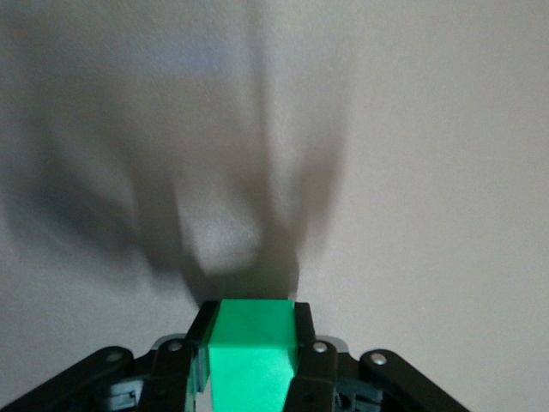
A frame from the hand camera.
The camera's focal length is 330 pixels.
Depth reading at the green cube at pixel [253, 343], in inches?
4.9
Depth reading at pixel [399, 246], in inches?
6.5
Depth reading at pixel [189, 174], in inches?
5.4
Depth reading at pixel [437, 304], in inches?
7.3
Depth reading at pixel [51, 123], in inches?
4.8
Depth reading at pixel [305, 102], in inches?
5.2
